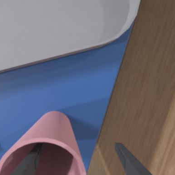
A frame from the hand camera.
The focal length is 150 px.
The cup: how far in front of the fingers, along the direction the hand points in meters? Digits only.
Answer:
0.046
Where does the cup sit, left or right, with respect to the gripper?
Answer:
left
